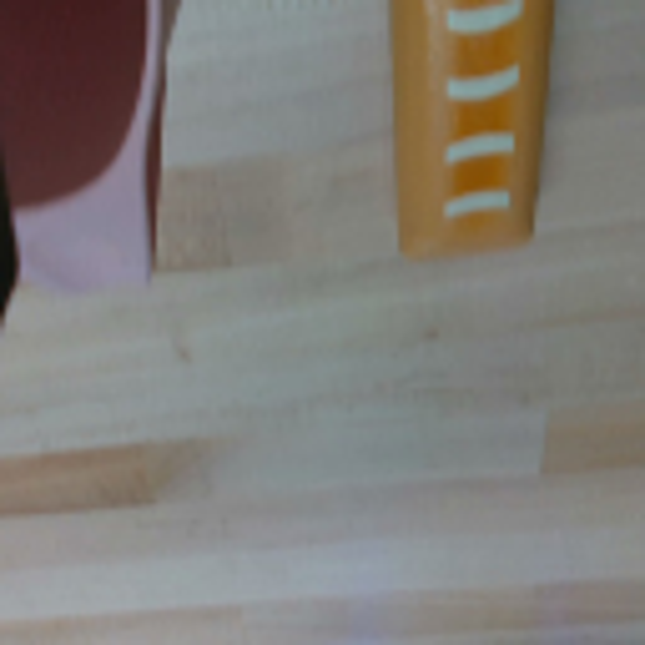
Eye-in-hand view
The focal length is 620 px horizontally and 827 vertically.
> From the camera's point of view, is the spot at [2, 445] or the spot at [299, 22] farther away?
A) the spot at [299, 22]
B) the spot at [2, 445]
B
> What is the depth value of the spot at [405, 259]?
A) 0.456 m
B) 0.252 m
B
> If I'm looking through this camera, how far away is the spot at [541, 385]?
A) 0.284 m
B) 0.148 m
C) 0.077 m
A
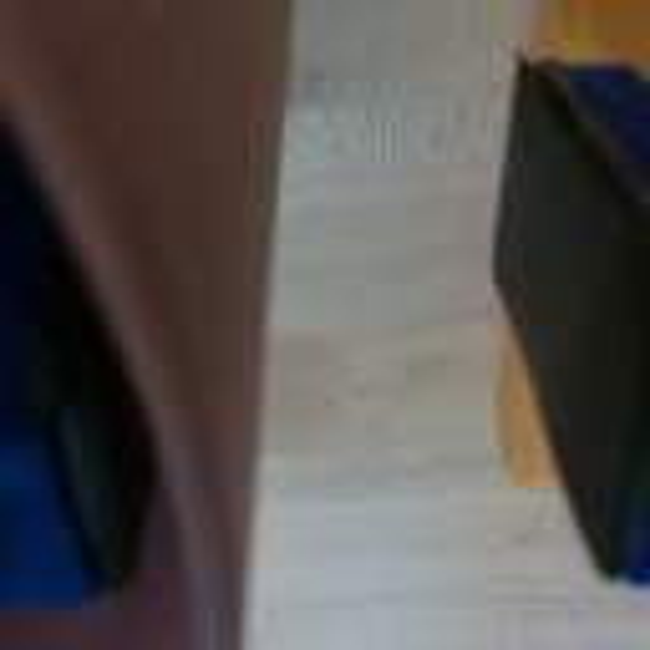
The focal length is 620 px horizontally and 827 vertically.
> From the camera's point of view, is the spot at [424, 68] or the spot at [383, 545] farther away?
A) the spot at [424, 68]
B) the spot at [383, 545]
B
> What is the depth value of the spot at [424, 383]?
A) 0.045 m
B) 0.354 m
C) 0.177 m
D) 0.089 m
C
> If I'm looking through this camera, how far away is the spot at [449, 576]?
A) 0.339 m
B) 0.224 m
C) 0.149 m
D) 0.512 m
B
